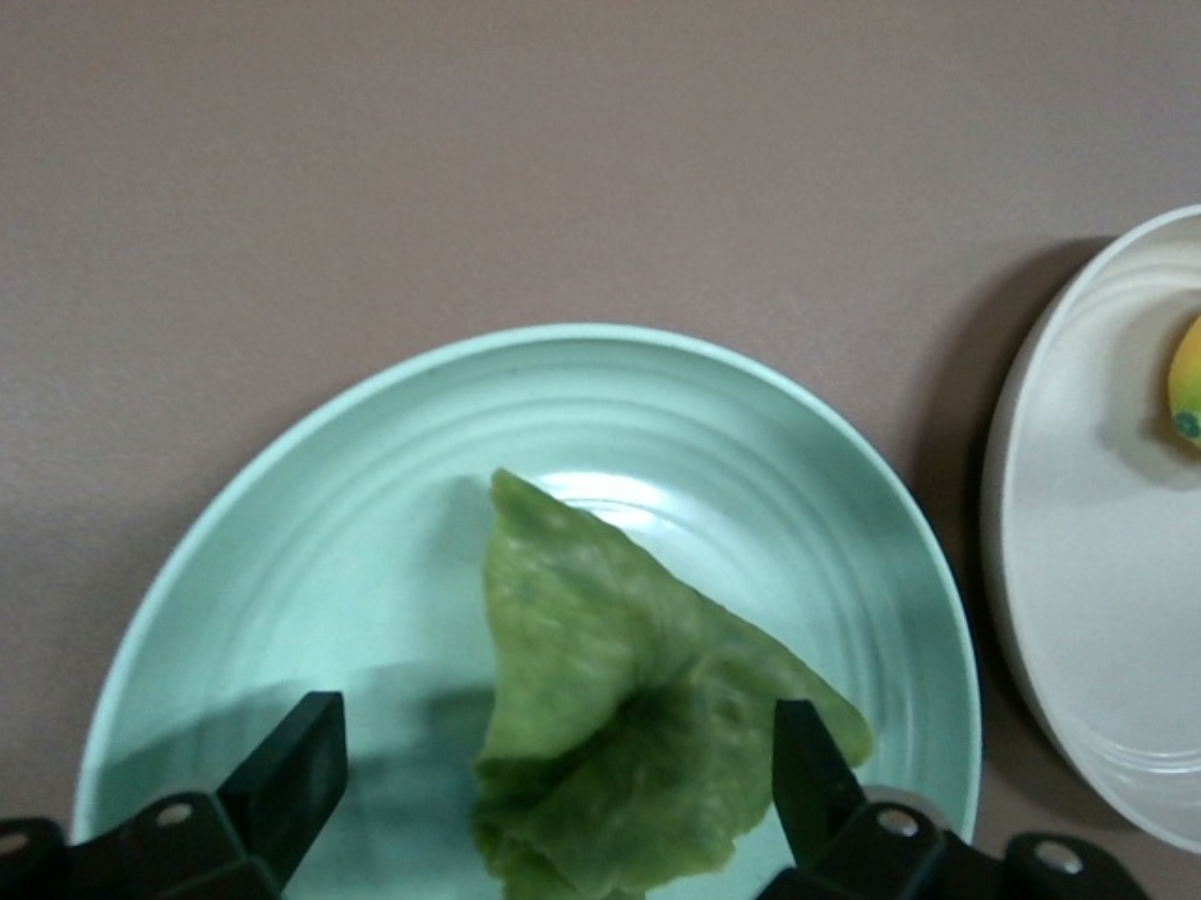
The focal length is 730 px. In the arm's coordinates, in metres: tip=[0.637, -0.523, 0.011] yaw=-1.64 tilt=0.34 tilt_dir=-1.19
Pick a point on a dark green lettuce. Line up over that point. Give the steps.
Dark green lettuce: pixel (620, 752)
Going straight down, the gripper lands at: (560, 732)
Gap right in the image ≈ 0.010 m
Gap up in the image ≈ -0.002 m
Image right, in the arm's axes = (cos(yaw), sin(yaw)) = (cos(-1.64), sin(-1.64)) = (-0.069, -0.998)
Image up, in the arm's axes = (-sin(yaw), cos(yaw)) = (0.998, -0.069)
Move = gap right × image right + gap up × image up = 0.010 × (-0.069, -0.998) + (-0.002) × (0.998, -0.069) = (-0.003, -0.010) m
Target = tip + move = (0.637, -0.523) + (-0.003, -0.010) = (0.634, -0.533) m
Length of the move = √((-0.003)² + (-0.010)²) = 0.010 m
Lined up before the move (within 0.02 m)? 0.010 < 0.02, so yes
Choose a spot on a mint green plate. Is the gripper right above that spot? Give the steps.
Mint green plate: pixel (338, 544)
Going straight down, the gripper lands at: (560, 732)
Gap right in the image ≈ -0.048 m
Gap up in the image ≈ 0.044 m
Image right, in the arm's axes = (cos(yaw), sin(yaw)) = (cos(-1.64), sin(-1.64)) = (-0.069, -0.998)
Image up, in the arm's axes = (-sin(yaw), cos(yaw)) = (0.998, -0.069)
Move = gap right × image right + gap up × image up = -0.048 × (-0.069, -0.998) + 0.044 × (0.998, -0.069) = (0.047, 0.045) m
Target = tip + move = (0.637, -0.523) + (0.047, 0.045) = (0.684, -0.478) m
Length of the move = √(0.047² + 0.045²) = 0.065 m
Lined up (within 0.02 m)? 0.065 ≥ 0.02, so no
